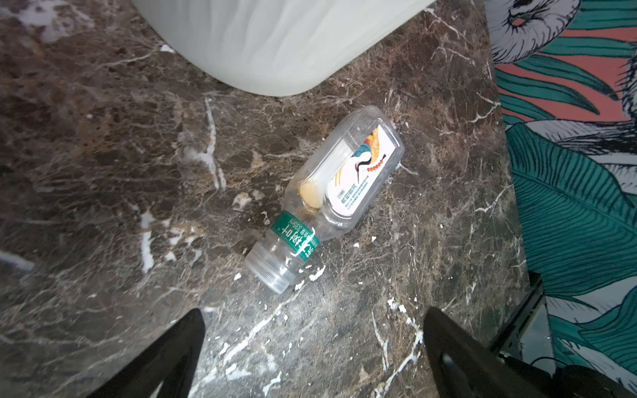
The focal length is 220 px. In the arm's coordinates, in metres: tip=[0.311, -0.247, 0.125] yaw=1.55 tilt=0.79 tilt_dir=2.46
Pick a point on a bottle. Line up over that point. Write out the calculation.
Bottle: pixel (331, 192)
Spot straight below the gripper: (240, 273)
Gap right in the image ≈ 0.050 m
Gap up in the image ≈ 0.059 m
Image right, in the arm's axes = (cos(yaw), sin(yaw)) = (cos(1.55), sin(1.55)) = (0.021, 1.000)
Image up, in the arm's axes = (-sin(yaw), cos(yaw)) = (-1.000, 0.021)
Move = gap right × image right + gap up × image up = 0.050 × (0.021, 1.000) + 0.059 × (-1.000, 0.021) = (-0.058, 0.051) m
New position = tip + move = (0.311, -0.247) + (-0.058, 0.051) = (0.253, -0.196) m
Length of the move = √((-0.058)² + 0.051²) = 0.077 m
Lined up before the move (within 0.02 m)? 0.077 ≥ 0.02, so no
